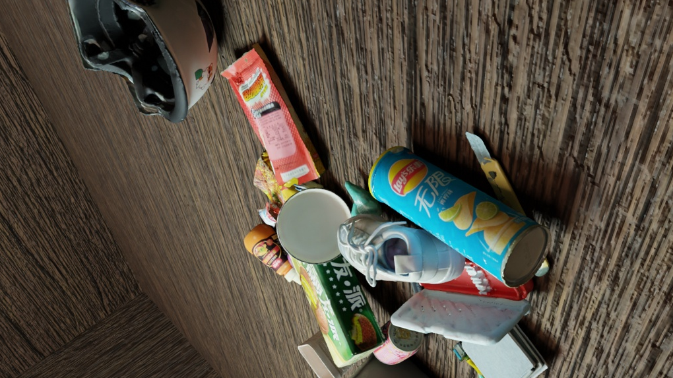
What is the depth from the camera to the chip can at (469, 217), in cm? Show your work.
Edges: (372, 165), (540, 265)
Physical size across the view ≈ 21.1 cm
Size in the image = √((540 − 372)² + (265 − 165)²) = 196 px
Focal length ≈ 610 px
Depth = focal length × physical size / size in the image = 610 × 21.1 / 196 = 65.7 cm
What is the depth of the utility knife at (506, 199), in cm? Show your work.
Edges: (473, 133), (545, 275)
Physical size across the view ≈ 16.9 cm
Size in the image = √((545 − 473)² + (275 − 133)²) = 159 px
Depth = focal length × physical size / size in the image = 610 × 16.9 / 159 = 64.8 cm
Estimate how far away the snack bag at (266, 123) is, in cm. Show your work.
Edges: (240, 57), (305, 182)
Physical size across the view ≈ 21.1 cm
Size in the image = √((305 − 240)² + (182 − 57)²) = 141 px
Depth = focal length × physical size / size in the image = 610 × 21.1 / 141 = 91.3 cm
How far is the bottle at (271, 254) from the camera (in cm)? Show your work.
Edges: (264, 224), (297, 284)
Physical size across the view ≈ 14.0 cm
Size in the image = √((297 − 264)² + (284 − 224)²) = 68 px
Depth = focal length × physical size / size in the image = 610 × 14.0 / 68 = 125.6 cm
